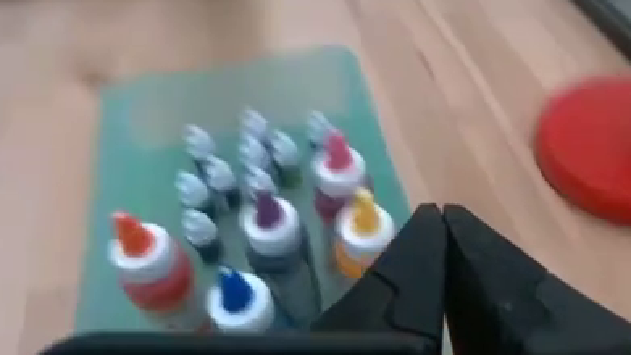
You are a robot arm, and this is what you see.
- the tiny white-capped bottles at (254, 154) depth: 15.2 inches.
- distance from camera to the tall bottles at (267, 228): 10.6 inches.
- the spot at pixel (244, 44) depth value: 21.0 inches.
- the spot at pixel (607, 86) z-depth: 16.2 inches.
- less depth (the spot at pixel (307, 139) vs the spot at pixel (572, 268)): The spot at pixel (572, 268).
